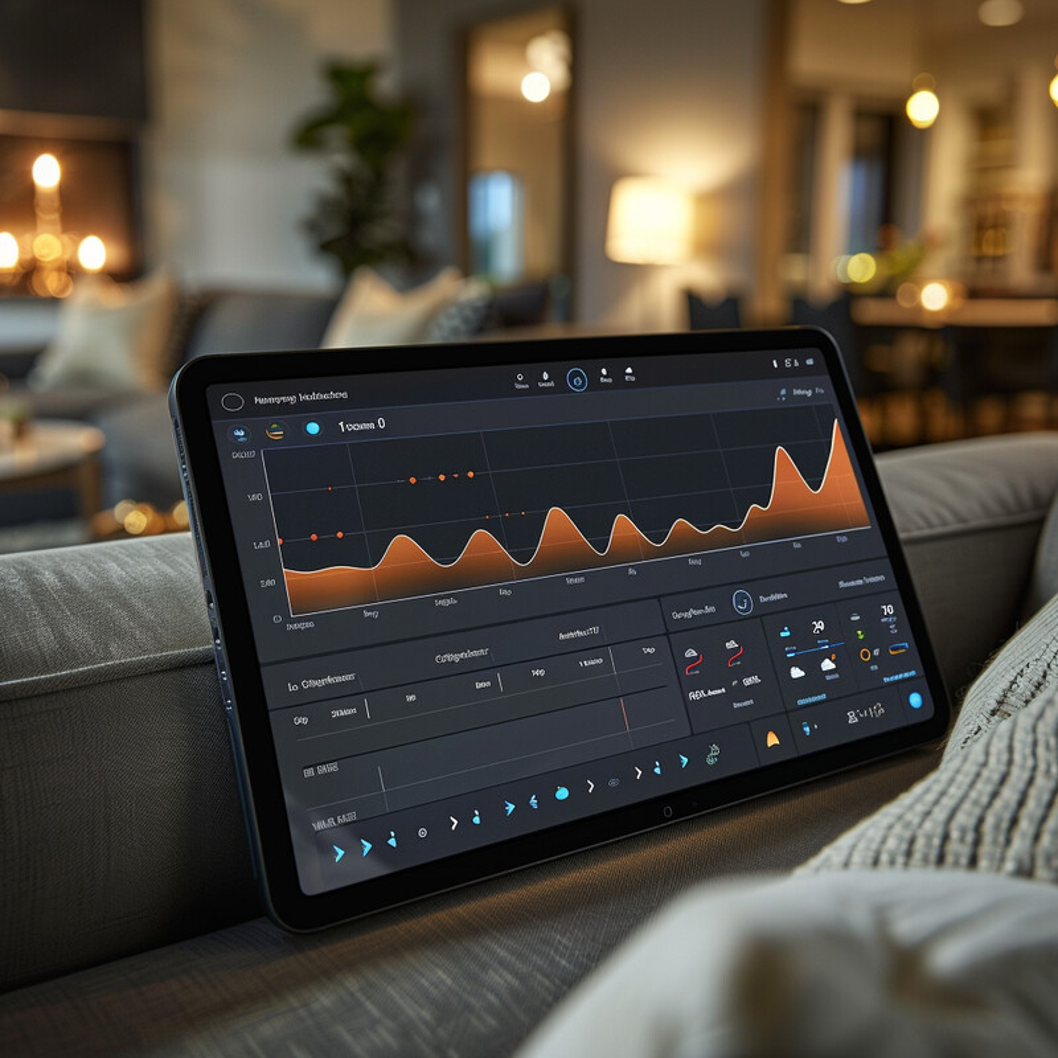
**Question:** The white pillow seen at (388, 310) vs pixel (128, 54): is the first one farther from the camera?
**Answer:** Nope.

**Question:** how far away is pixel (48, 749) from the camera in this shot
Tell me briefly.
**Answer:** Depth: 2.34m.

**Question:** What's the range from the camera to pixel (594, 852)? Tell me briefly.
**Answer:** 2.40m.

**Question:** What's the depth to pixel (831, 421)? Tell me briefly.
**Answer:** Depth: 2.54m.

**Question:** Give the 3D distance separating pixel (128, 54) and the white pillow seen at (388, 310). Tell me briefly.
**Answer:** Just about 2.86m.

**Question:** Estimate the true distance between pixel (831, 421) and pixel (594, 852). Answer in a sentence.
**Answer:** The distance is about 0.73m.

